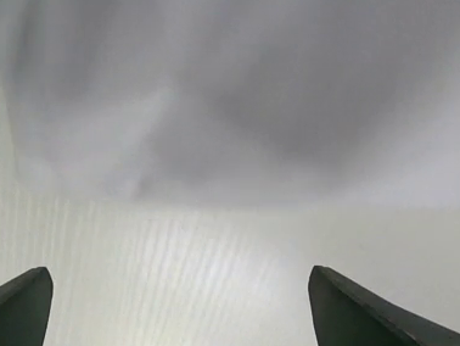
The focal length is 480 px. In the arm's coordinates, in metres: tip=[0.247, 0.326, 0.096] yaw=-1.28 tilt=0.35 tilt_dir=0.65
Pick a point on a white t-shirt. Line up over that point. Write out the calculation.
White t-shirt: at (201, 66)
Spot straight below the gripper: (202, 170)
Error right in the picture ≈ -0.001 m
Error up in the picture ≈ 0.047 m
Picture right, in the arm's axes = (cos(yaw), sin(yaw)) = (cos(-1.28), sin(-1.28)) = (0.287, -0.958)
Picture up, in the arm's axes = (-sin(yaw), cos(yaw)) = (0.958, 0.287)
Move = error right * picture right + error up * picture up = -0.001 * (0.287, -0.958) + 0.047 * (0.958, 0.287) = (0.045, 0.014) m
Target = tip + move = (0.247, 0.326) + (0.045, 0.014) = (0.292, 0.340) m
Distance to move = sqrt(0.045^2 + 0.014^2) = 0.047 m
Lined up already (within 0.02 m)? 0.047 >= 0.02, so no
